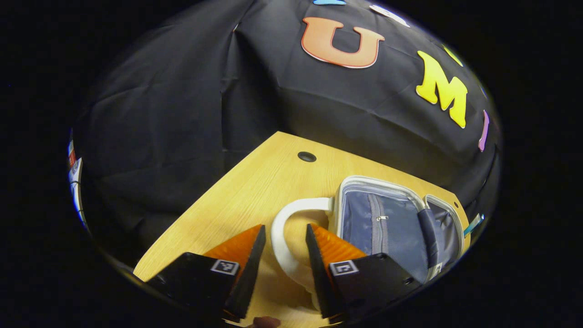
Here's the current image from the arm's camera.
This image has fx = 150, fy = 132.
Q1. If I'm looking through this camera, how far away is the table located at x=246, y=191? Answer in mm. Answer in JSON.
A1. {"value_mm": 214}

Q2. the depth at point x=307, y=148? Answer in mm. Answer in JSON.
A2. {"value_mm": 414}

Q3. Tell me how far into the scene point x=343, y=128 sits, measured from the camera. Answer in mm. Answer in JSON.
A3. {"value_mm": 434}

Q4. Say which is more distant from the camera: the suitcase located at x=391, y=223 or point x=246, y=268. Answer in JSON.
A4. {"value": "suitcase located at x=391, y=223"}

